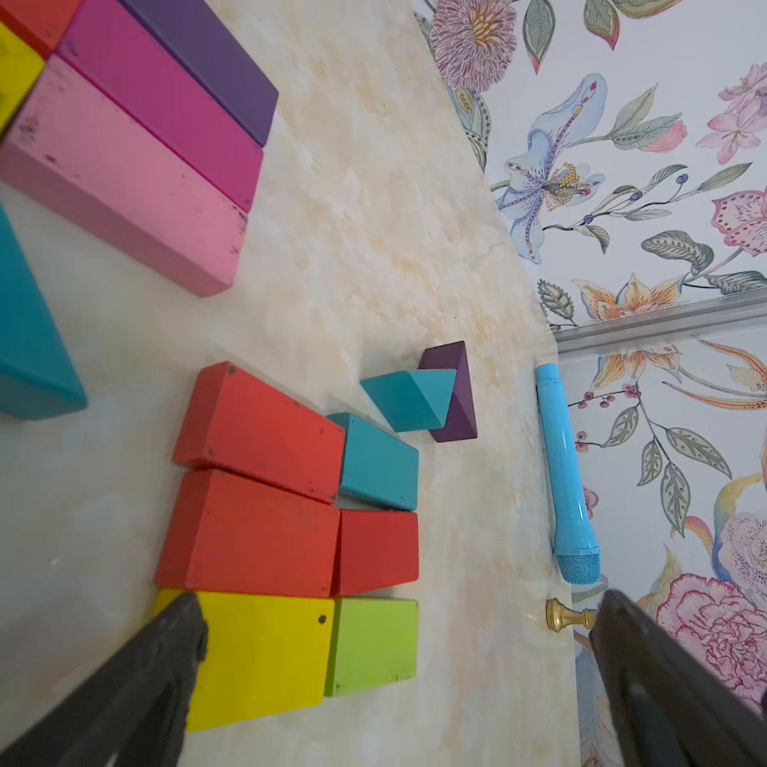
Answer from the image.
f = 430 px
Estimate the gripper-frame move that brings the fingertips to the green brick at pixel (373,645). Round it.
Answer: left: 0in, down: 3in and forward: 2in
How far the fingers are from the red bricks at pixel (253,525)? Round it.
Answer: 2in
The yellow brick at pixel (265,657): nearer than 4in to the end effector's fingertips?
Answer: yep
